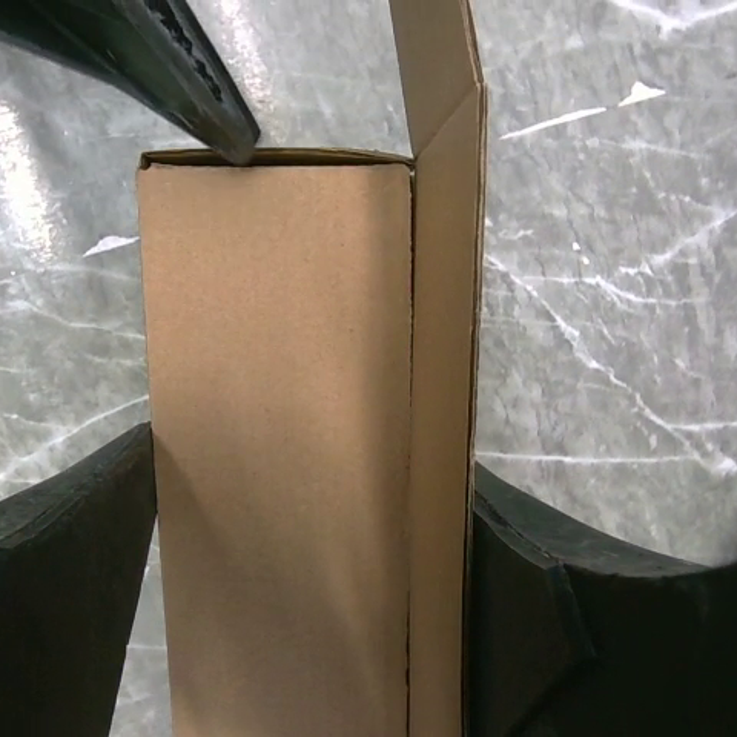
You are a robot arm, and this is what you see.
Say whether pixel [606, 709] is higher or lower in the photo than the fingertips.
lower
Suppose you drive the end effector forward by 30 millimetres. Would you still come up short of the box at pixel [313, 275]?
no
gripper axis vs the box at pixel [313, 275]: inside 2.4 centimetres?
no
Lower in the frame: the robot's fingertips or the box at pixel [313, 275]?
the robot's fingertips
